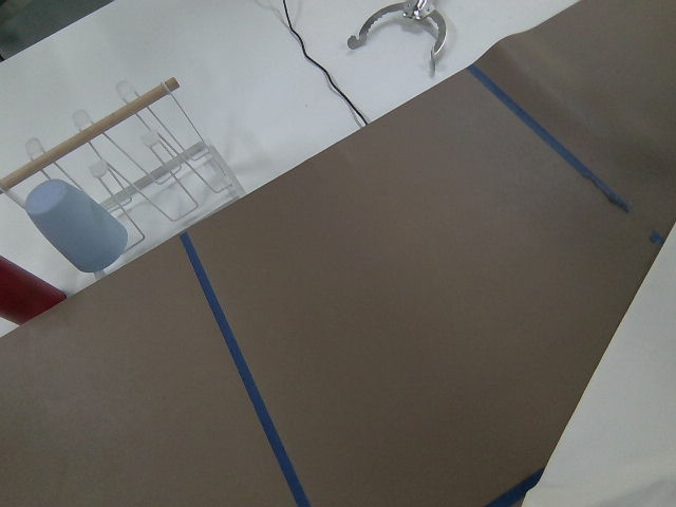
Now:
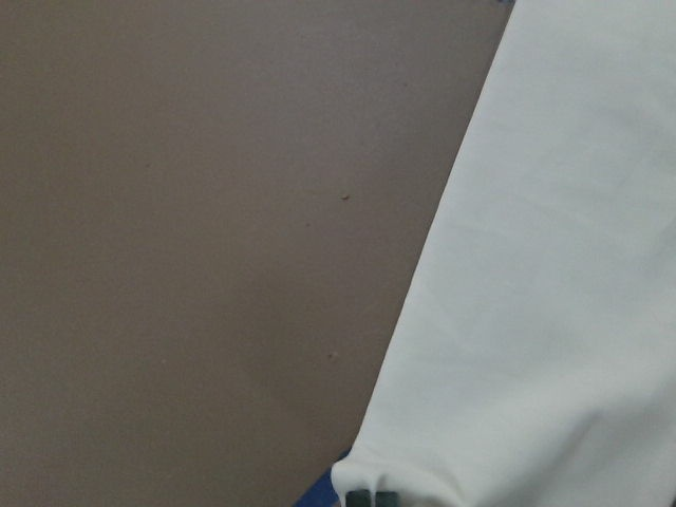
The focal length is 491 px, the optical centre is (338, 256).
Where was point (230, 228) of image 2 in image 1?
[492, 346]
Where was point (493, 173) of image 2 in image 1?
[635, 344]
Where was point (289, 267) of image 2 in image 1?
[521, 372]
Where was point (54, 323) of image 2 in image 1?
[407, 376]
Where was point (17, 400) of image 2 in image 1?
[392, 407]
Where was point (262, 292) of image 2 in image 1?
[506, 382]
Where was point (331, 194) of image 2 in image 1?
[545, 339]
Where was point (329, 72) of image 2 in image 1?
[549, 269]
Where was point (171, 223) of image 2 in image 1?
[463, 338]
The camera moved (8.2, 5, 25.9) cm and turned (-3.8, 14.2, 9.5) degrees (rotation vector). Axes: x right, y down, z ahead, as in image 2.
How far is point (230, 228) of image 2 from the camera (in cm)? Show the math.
Match in image 1: (492, 346)
Lens distortion: small
Corrected for the turn = (492, 346) rotated by (3.8, -14.2, -9.5) degrees = (375, 294)
Disparity in x = 375 - 230 = 145 px
Pixels from centre = 375 - 338 = 37 px
Depth = (focal length × move right - pixels from centre × move ahead) / disparity = (491 × 8.2 - 37 × 25.9) / 145 = (4026.2 - 958.3) / 145 = 3067.9 / 145 = 21.2 cm
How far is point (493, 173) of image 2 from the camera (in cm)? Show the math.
Match in image 1: (635, 344)
Lens distortion: small
Corrected for the turn = (635, 344) rotated by (3.8, -14.2, -9.5) degrees = (493, 268)
Disparity in y = 268 - 173 = 95 px
Pixels from centre = 268 - 256 = 12 px
Depth = (focal length × move down - pixels from centre × move ahead) / disparity = (491 × 5 - 12 × 25.9) / 95 = (2455 - 310.8) / 95 = 2144.2 / 95 = 22.6 cm
